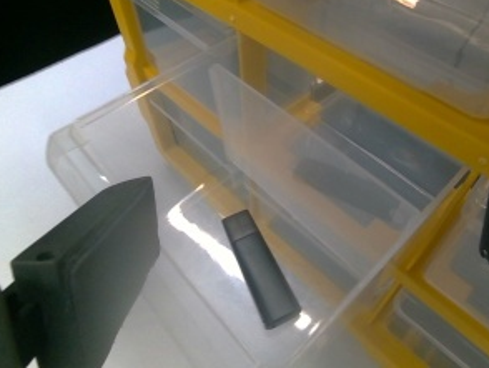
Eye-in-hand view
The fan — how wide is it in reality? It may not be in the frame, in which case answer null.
null

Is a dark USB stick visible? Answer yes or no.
yes

